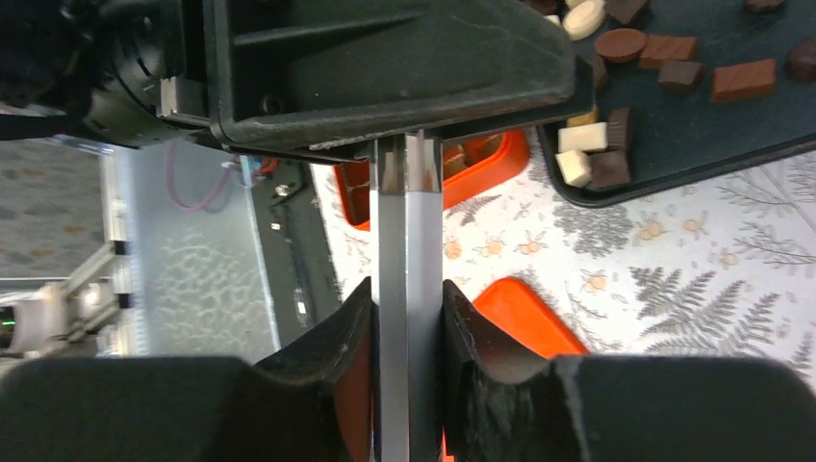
the shallow black plastic tray at pixel 701,140 side relative to gripper (left/right): right
lateral correction for the chocolate at pixel 743,81: right
fingertip approach offset of the shallow black plastic tray at pixel 701,140: 17.2cm
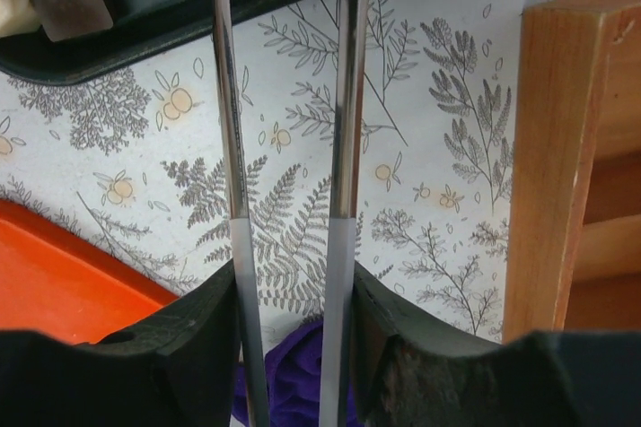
the wooden divided crate at pixel 589,279 side relative to gripper (left/right): right
lateral correction for the black tray at pixel 161,21: left
fingertip approach offset of the wooden divided crate at pixel 589,279: 4.4cm
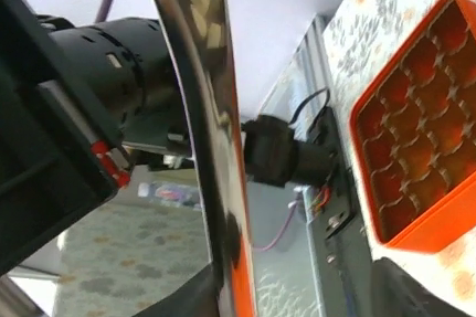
the orange box at pixel 459,137 side relative to gripper (left/right): right
fingertip approach offset of the orange box at pixel 459,137: 23.1cm
